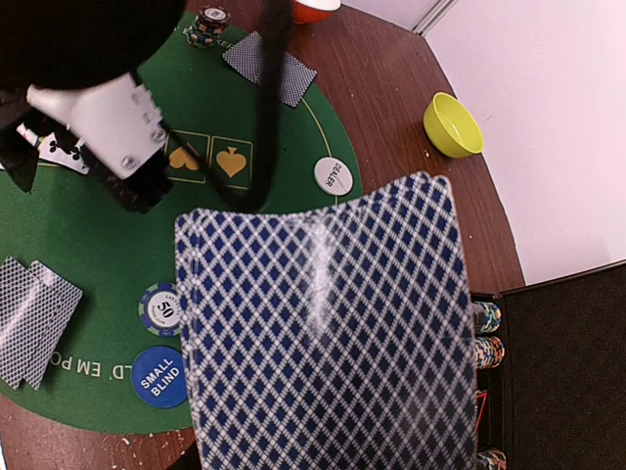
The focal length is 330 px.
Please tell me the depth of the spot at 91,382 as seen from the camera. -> 19.1 centimetres
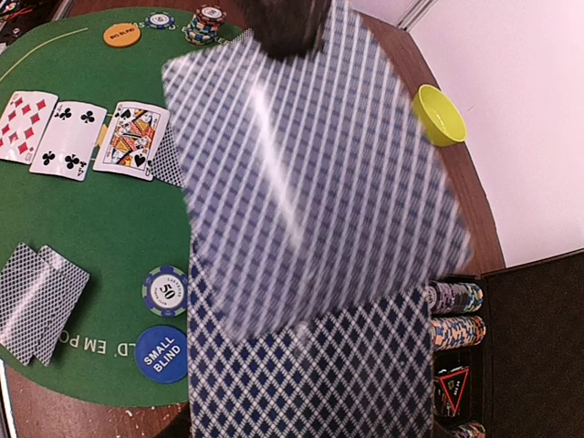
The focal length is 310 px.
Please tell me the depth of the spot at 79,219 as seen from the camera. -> 22.6 centimetres
